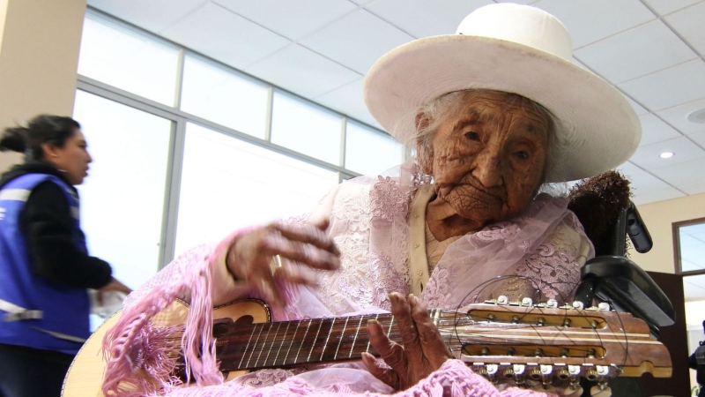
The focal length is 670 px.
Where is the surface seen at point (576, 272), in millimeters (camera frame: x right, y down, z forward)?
(439, 144, 1320)

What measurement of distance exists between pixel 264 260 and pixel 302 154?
165 inches

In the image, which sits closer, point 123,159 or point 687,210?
point 123,159

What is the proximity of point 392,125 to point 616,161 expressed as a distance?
536mm

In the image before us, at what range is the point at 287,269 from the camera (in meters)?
1.14

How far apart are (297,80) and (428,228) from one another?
12.1 feet

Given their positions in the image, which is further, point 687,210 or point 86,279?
point 687,210

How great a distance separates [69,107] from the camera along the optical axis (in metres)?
3.54

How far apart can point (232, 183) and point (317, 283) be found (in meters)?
3.66

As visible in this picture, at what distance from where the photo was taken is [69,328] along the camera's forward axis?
201 cm

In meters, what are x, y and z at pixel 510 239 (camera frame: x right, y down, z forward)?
(0.31, 0.08, 1.32)

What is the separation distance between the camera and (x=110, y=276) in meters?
2.16

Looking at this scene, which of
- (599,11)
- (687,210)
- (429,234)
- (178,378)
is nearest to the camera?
(178,378)

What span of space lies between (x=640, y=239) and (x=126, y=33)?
361 centimetres

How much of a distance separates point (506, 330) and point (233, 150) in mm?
4223

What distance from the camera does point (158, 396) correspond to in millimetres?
1008

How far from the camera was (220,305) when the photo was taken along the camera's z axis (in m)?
1.26

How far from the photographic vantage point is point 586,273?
103 cm

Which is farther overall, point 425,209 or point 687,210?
point 687,210

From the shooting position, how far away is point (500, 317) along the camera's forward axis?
0.85 m

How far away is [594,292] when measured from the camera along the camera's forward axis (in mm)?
1020

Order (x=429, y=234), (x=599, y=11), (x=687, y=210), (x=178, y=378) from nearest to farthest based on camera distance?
1. (x=178, y=378)
2. (x=429, y=234)
3. (x=599, y=11)
4. (x=687, y=210)

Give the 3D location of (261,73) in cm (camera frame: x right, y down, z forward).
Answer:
(-66, -90, 487)
